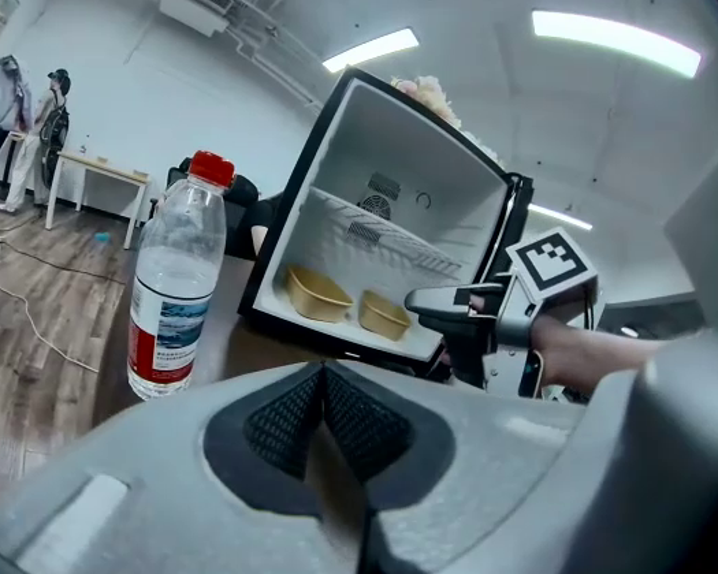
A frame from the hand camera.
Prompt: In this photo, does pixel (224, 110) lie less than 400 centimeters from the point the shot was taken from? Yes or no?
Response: yes

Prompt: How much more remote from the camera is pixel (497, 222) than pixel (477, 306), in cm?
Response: 20.4 centimeters

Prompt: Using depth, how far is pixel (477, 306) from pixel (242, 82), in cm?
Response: 361.8 centimeters

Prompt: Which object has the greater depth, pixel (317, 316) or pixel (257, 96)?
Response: pixel (257, 96)

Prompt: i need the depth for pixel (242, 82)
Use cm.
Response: 173.7 centimeters

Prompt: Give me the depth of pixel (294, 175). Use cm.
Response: 26.9 centimeters

